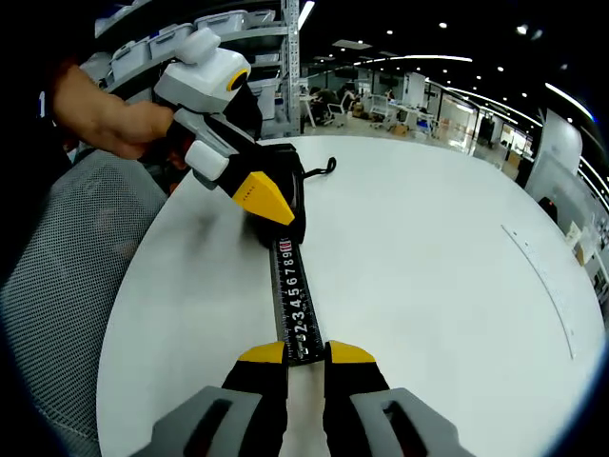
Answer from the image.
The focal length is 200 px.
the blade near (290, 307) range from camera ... 12.7 centimetres
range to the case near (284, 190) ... 17.7 centimetres
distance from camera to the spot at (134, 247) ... 21.8 centimetres
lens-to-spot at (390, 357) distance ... 11.9 centimetres
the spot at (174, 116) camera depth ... 11.4 centimetres
